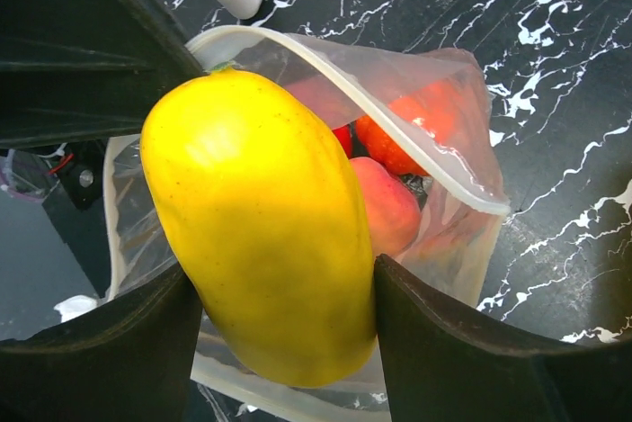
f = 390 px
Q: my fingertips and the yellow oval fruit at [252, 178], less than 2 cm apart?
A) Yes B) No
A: B
